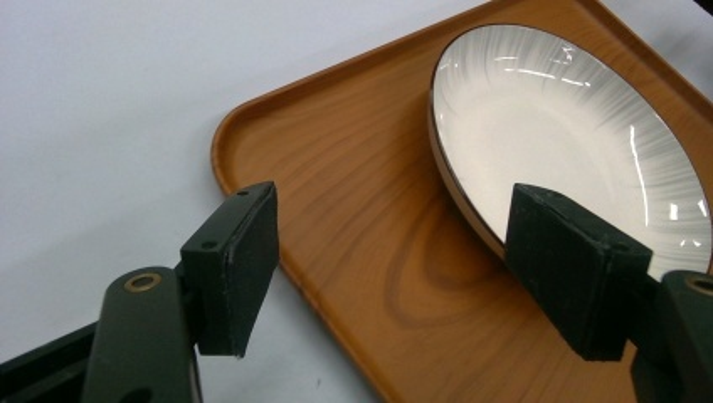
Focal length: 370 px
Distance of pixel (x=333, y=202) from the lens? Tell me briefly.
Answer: Roughly 17.3 cm from the viewpoint.
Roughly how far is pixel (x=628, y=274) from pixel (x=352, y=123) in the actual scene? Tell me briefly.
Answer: ~14.9 cm
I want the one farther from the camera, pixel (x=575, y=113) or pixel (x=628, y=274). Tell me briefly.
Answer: Pixel (x=575, y=113) is deeper.
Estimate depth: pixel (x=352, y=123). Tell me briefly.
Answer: I'd estimate 19.6 cm.
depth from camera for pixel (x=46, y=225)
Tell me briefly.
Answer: It's about 13.6 cm away.
